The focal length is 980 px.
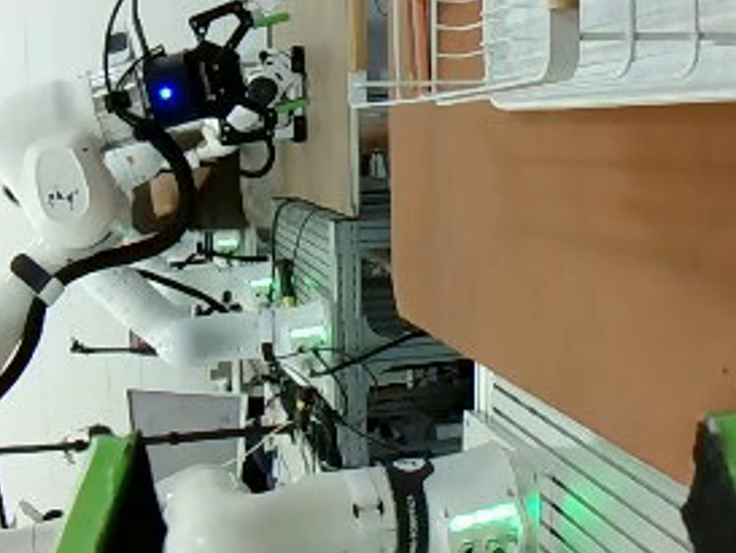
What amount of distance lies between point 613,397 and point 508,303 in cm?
22.5

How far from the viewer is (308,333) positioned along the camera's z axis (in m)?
1.95

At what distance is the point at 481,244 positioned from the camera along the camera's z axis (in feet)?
3.28

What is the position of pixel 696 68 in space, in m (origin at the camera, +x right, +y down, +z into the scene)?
(0.199, -0.125, 0.559)

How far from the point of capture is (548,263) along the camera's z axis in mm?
828

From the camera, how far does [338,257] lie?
182.8 centimetres

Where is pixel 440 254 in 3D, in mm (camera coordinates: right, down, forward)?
(84, -25, 1128)

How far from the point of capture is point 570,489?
2.951 feet

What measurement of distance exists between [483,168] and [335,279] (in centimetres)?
89.5

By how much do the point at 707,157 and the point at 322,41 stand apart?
1430 millimetres

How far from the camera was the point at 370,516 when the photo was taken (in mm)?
955

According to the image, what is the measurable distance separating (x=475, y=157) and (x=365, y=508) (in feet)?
1.23

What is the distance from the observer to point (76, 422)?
3.61 metres

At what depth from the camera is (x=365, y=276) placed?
182.6 centimetres

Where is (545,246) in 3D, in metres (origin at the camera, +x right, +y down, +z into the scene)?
(0.154, -0.025, 0.835)

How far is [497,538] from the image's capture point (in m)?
0.95
